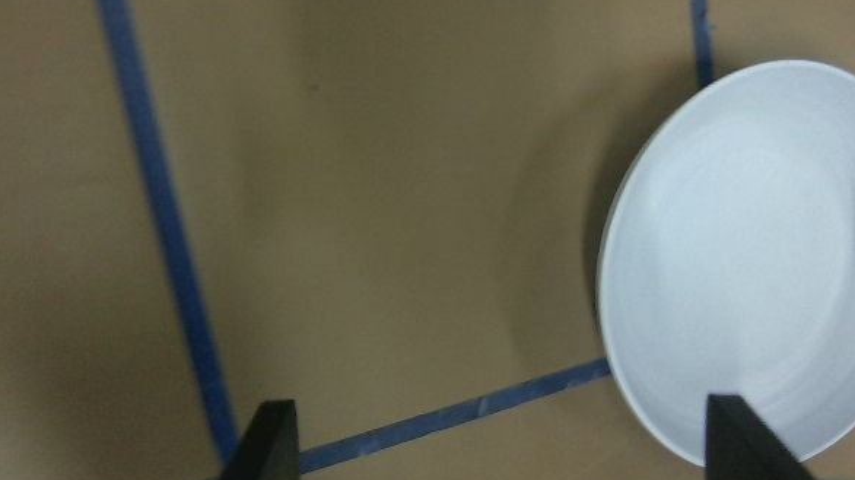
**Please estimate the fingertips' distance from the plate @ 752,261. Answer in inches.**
roughly 9.2 inches

